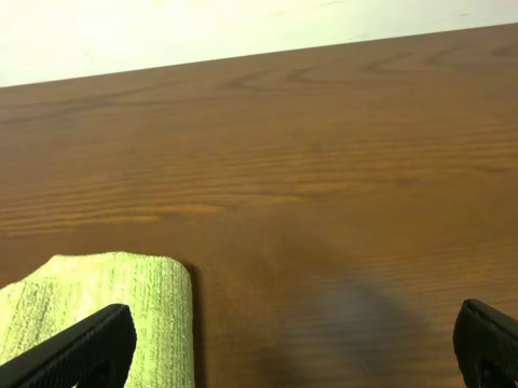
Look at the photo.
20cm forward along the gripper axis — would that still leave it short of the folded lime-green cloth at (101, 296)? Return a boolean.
False
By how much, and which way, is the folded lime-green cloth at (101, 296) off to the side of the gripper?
About 11.9cm left, I think.
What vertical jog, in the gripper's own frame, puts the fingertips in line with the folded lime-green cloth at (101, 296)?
Move the gripper 8.5cm down.
